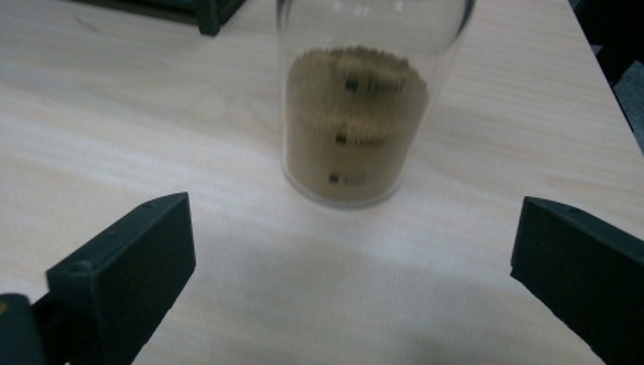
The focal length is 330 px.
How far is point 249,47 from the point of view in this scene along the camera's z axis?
216mm

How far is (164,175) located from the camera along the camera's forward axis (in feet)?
0.486

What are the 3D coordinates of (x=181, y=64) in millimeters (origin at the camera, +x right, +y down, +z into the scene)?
(-85, -72, 200)

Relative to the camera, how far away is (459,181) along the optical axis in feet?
0.527

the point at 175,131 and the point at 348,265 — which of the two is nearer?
the point at 348,265

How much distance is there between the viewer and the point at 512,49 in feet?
0.796

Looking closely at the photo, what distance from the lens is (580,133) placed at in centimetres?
19.0

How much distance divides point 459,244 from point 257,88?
0.135 meters

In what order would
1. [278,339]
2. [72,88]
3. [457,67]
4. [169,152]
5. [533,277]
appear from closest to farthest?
[533,277], [278,339], [169,152], [72,88], [457,67]

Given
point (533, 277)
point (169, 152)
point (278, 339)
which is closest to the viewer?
point (533, 277)

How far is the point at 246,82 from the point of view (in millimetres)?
193

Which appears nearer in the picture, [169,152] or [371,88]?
[371,88]

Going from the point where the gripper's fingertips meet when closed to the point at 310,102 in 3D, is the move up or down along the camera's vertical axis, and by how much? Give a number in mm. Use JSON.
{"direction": "up", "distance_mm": 35}

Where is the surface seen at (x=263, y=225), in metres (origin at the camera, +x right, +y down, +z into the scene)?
(-0.024, 0.018, 0.137)

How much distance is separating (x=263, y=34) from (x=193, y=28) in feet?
0.157

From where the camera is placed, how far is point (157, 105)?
17.6 centimetres

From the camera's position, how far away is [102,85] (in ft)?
0.596

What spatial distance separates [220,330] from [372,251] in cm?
6.3

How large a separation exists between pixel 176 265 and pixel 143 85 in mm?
147

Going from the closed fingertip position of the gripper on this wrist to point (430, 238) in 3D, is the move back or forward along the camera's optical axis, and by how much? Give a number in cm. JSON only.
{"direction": "forward", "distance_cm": 2.7}

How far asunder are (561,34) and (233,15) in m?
0.259

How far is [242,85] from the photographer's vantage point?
192 mm

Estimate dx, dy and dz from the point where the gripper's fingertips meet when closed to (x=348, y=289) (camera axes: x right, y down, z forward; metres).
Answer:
(0.001, 0.032, 0.011)

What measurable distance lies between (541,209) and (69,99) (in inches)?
8.45

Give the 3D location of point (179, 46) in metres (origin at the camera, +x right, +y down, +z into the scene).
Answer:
(-0.090, -0.088, 0.210)

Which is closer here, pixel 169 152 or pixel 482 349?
pixel 482 349

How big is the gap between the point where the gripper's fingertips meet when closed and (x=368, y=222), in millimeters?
33
